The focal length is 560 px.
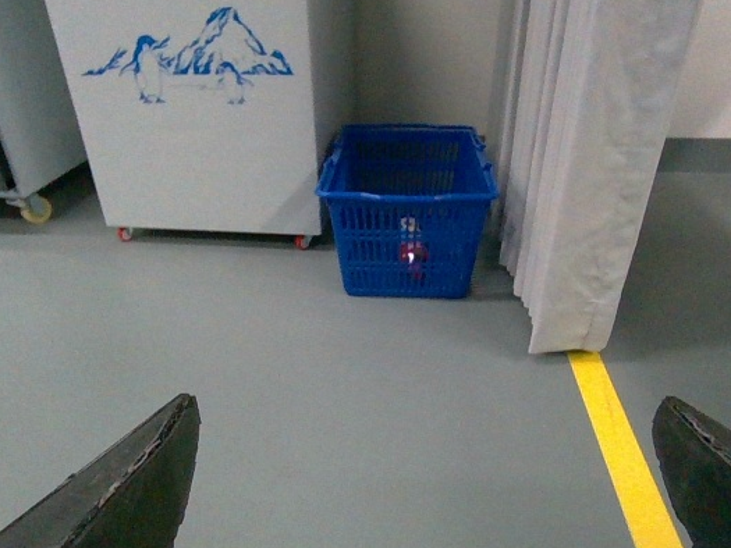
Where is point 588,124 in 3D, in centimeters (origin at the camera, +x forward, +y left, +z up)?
(73.3, -29.5, 19.8)

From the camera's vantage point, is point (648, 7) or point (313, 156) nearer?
point (648, 7)

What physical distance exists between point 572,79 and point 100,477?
791 mm

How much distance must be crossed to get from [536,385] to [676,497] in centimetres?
84.4

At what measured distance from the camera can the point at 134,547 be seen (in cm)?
7.8

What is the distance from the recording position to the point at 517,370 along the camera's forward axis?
3.024 ft

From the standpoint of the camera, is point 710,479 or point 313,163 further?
point 313,163

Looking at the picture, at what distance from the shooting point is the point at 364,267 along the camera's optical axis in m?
1.066

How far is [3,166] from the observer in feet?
4.146

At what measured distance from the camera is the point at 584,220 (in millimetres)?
796

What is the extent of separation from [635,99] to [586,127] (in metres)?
0.067

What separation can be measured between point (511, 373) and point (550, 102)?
1.435ft

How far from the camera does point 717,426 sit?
8.7 centimetres

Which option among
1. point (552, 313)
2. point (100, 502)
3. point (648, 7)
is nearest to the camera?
point (100, 502)

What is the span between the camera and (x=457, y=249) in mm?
1031

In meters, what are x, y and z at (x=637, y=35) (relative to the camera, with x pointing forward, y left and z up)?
(0.679, -0.334, 0.294)

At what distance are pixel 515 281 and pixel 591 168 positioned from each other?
0.323 m

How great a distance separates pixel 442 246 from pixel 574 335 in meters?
0.282

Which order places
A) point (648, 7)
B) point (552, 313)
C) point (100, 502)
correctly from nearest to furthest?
point (100, 502), point (648, 7), point (552, 313)

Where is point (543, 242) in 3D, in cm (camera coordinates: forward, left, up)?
(86.5, -27.9, 4.9)

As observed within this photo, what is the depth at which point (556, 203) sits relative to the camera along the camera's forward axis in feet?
2.616

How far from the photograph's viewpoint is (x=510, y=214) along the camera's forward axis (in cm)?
108.8
